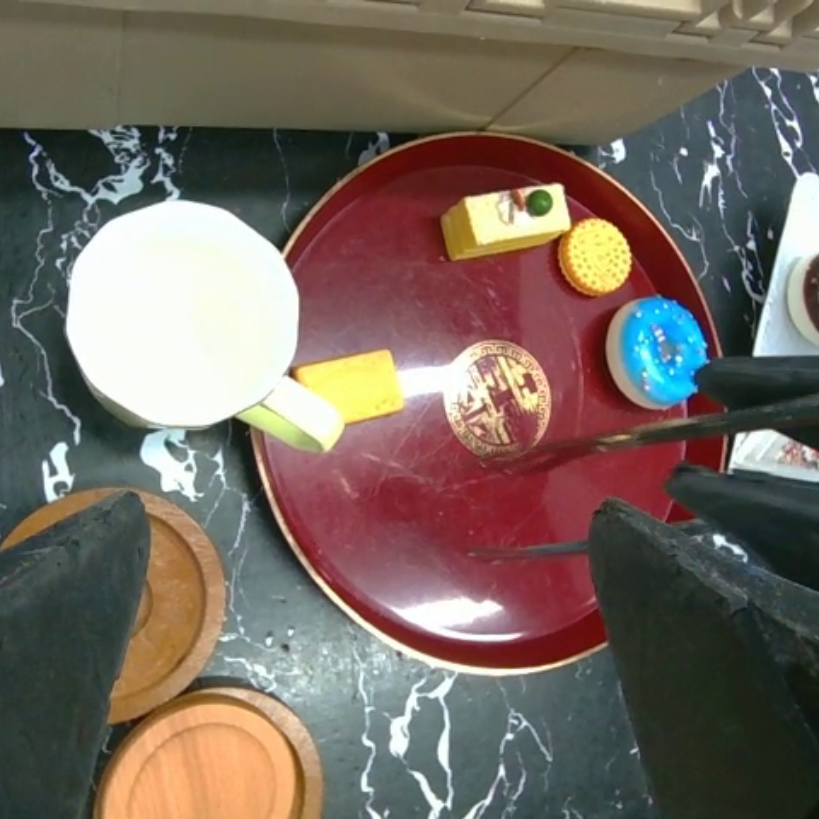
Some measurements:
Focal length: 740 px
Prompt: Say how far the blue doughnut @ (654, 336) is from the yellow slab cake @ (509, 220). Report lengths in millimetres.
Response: 116

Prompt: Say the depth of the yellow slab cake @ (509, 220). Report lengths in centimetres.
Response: 40.3

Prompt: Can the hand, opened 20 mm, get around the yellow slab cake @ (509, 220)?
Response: No

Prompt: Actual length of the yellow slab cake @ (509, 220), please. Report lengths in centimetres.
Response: 7.0

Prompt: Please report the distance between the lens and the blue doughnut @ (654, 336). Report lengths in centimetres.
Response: 43.9

